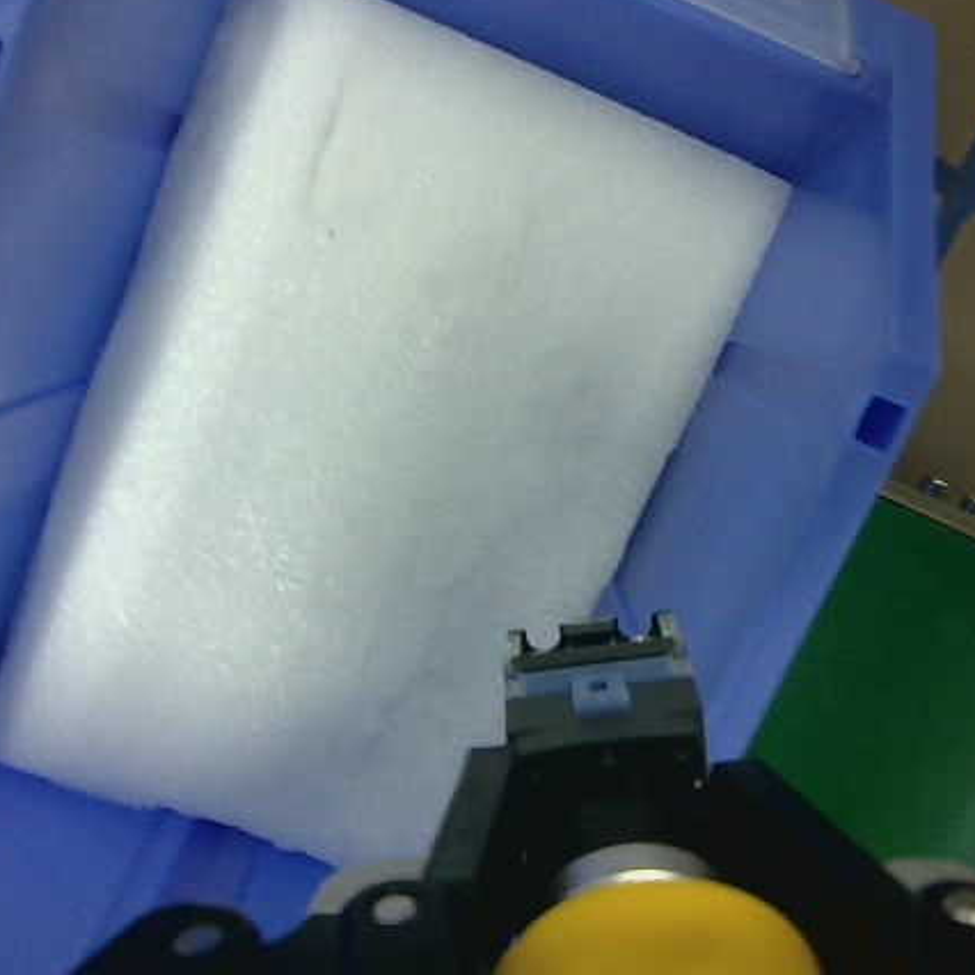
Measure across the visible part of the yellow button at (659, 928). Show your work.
True size ≈ 2.8 cm
Edge pixels: (527, 928), (795, 928)
Apparent size = 795 - 527 = 268 px
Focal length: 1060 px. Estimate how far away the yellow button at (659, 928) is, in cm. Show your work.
Distance = focal length · true size / apparent size = 1060 · 2.8 / 268 = 11.1 cm
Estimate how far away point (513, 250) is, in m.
0.301
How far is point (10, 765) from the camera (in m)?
0.308
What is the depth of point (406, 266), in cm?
29.9
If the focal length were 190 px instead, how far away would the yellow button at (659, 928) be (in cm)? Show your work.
Distance = focal length · true size / apparent size = 190 · 2.8 / 268 = 2.0 cm
